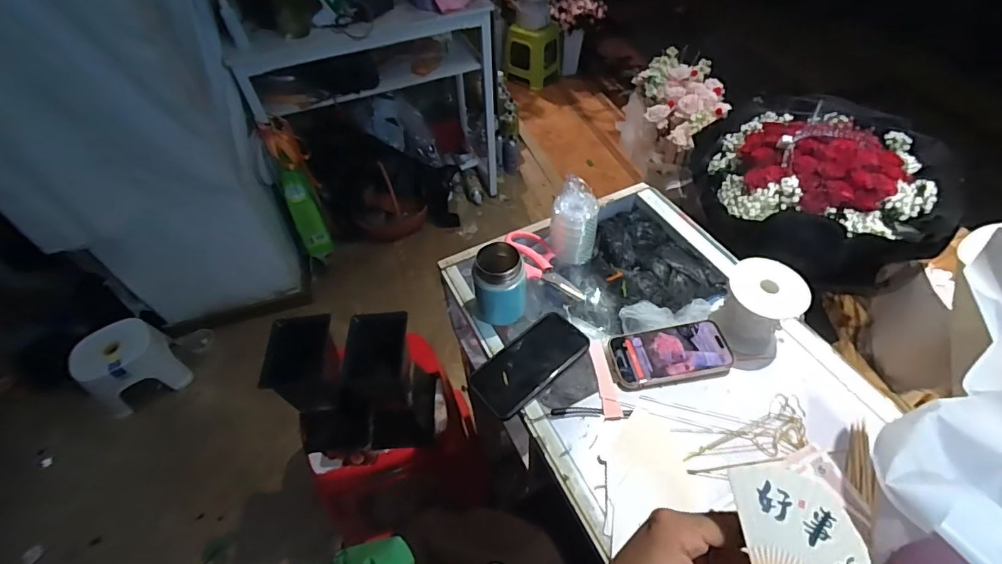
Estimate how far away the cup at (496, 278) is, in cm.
62.2
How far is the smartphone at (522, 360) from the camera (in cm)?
60.4
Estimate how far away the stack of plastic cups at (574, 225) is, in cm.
70.0
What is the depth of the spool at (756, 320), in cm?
59.7
